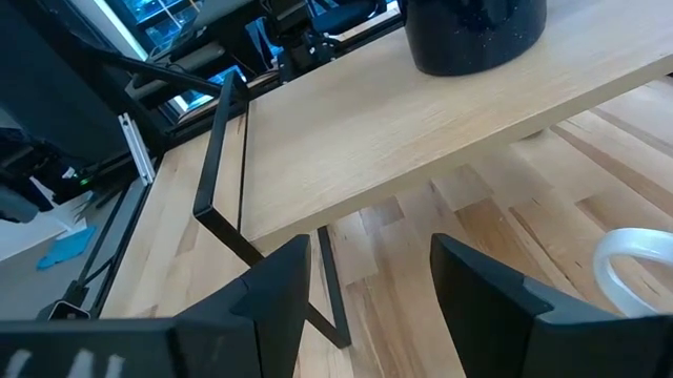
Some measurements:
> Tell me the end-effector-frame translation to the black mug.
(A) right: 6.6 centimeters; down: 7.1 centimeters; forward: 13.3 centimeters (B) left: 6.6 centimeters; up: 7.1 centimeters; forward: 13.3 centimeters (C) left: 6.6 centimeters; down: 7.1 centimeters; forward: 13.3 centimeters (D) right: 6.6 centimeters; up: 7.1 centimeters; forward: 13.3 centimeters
D
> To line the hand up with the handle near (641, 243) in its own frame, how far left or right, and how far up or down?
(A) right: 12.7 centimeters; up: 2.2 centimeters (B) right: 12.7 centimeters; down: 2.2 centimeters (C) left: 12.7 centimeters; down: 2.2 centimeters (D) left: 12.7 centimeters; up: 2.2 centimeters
B
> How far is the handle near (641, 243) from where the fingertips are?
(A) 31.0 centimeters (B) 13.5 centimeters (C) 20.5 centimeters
B
